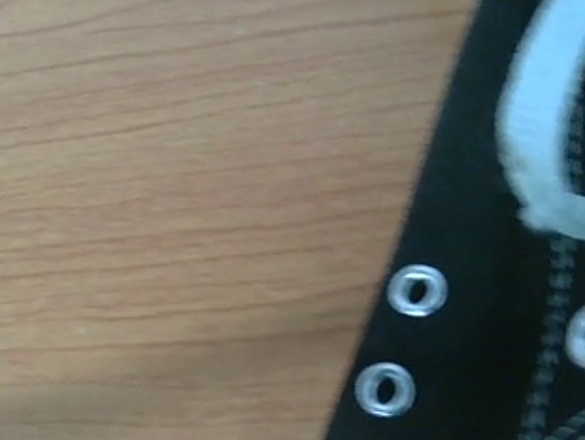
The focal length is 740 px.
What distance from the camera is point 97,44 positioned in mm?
209

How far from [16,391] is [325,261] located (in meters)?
0.088

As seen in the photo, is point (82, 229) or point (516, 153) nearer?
point (516, 153)

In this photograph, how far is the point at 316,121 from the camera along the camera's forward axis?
0.584ft

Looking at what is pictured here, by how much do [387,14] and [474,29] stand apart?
0.135 feet

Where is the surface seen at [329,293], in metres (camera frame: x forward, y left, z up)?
(0.164, -0.008, -0.017)

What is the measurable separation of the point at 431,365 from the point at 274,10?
109 millimetres

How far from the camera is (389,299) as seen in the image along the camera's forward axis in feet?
0.414

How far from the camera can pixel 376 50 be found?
7.02 inches

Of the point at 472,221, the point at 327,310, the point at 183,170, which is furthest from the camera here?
the point at 183,170

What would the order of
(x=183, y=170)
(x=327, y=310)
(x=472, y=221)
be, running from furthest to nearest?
(x=183, y=170)
(x=327, y=310)
(x=472, y=221)

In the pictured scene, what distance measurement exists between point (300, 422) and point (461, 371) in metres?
0.054

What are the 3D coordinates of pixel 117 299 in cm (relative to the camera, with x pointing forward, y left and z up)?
(18.3, 4.3, -2.0)

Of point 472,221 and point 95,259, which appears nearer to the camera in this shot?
point 472,221

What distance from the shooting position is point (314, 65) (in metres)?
0.183

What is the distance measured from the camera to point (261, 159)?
0.591 ft

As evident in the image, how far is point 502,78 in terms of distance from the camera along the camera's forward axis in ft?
0.434

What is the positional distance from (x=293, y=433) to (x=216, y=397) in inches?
0.81

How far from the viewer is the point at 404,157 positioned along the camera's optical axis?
0.168 m

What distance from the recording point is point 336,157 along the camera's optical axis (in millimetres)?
174

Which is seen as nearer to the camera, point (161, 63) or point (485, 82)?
point (485, 82)

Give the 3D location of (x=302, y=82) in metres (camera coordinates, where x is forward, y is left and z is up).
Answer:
(0.182, -0.002, 0.033)
